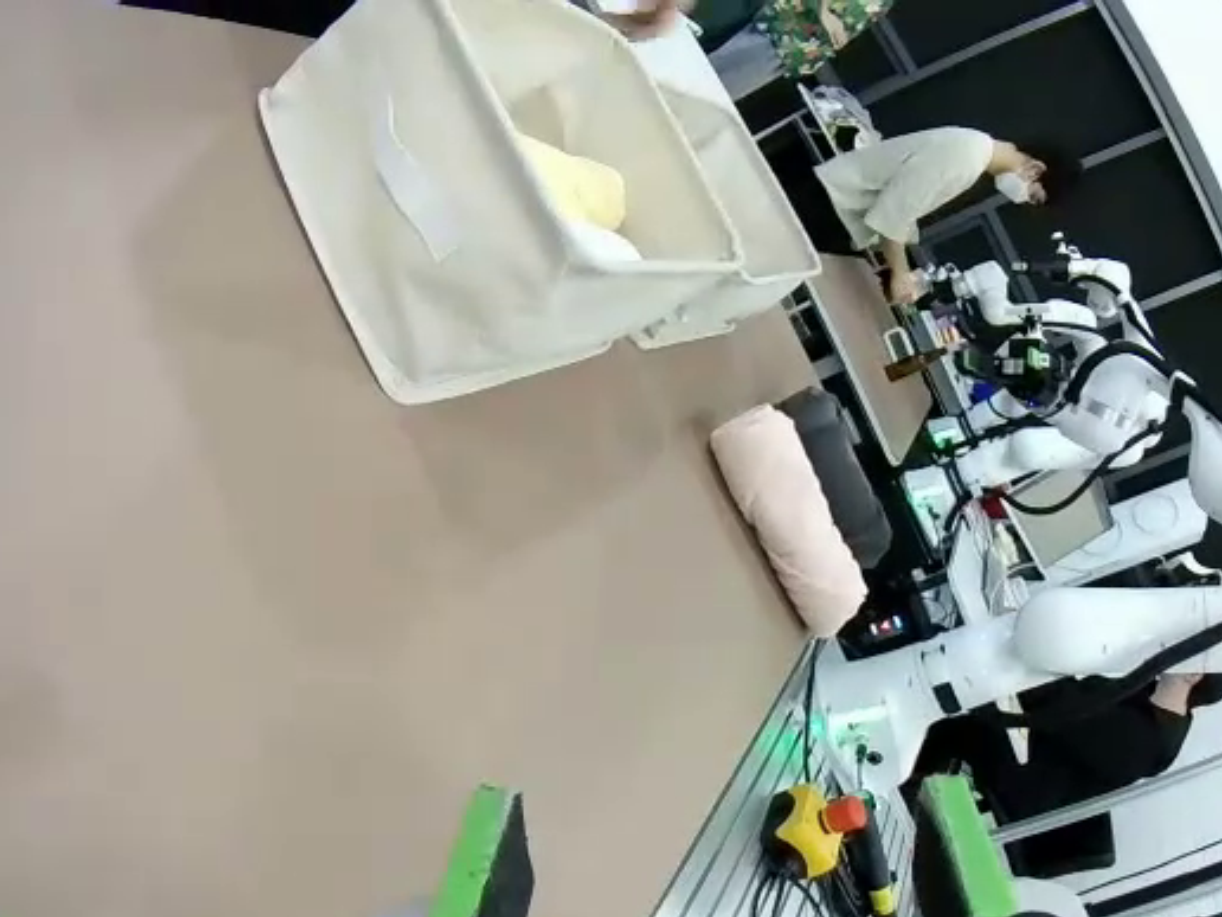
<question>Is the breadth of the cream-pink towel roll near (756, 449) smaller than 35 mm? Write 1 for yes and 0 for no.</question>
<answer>0</answer>
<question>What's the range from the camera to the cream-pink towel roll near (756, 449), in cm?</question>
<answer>74.6</answer>
